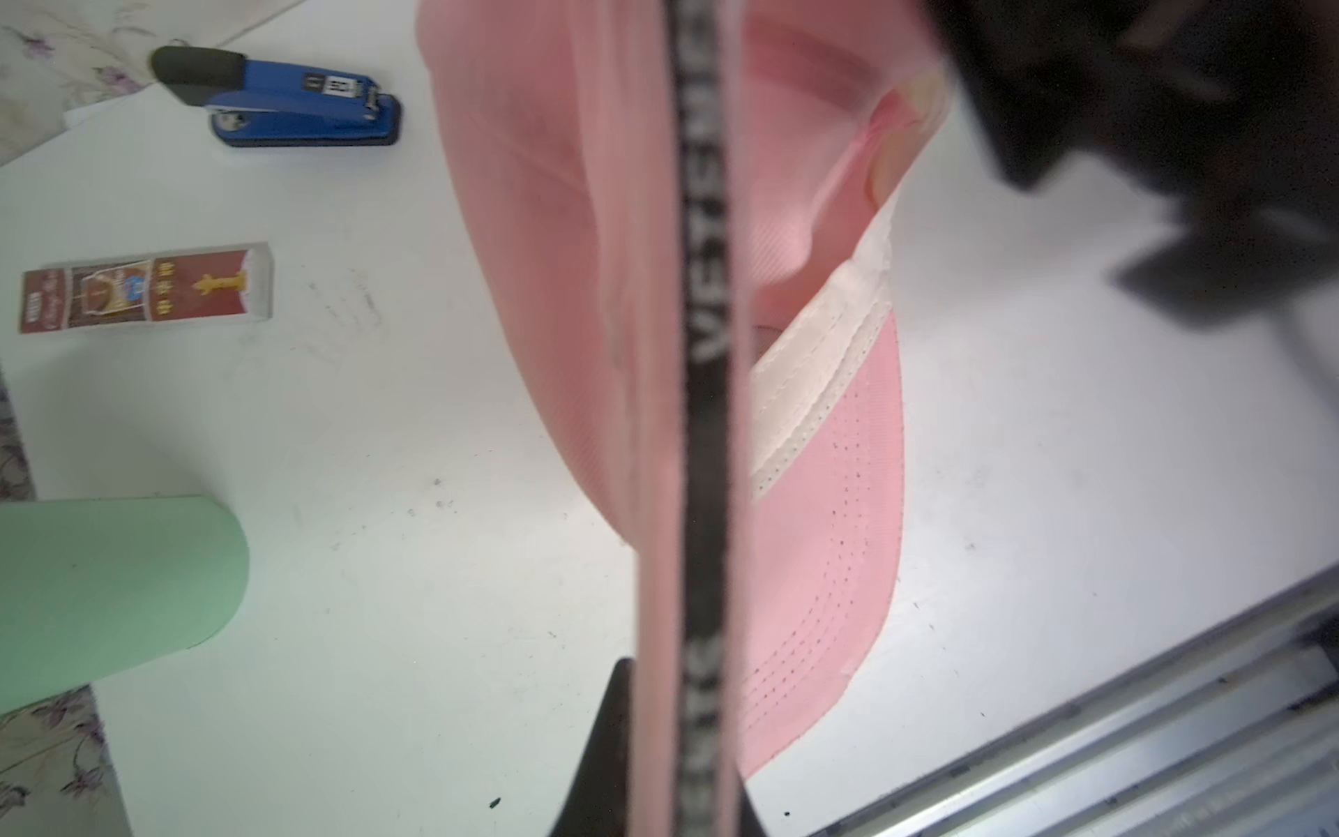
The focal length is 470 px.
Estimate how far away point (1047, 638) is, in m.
0.306
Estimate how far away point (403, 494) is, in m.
0.344
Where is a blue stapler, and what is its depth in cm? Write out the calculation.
Position in the image: (272, 102)
Endpoints: (265, 146), (280, 63)
Size in pixels = sqrt((280 - 265)^2 + (146 - 63)^2) = 84 px
True size ≈ 6.7 cm
Depth = focal length * true size / size in pixels = 470 * 6.7 / 84 = 37.5 cm
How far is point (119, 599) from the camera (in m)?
0.268
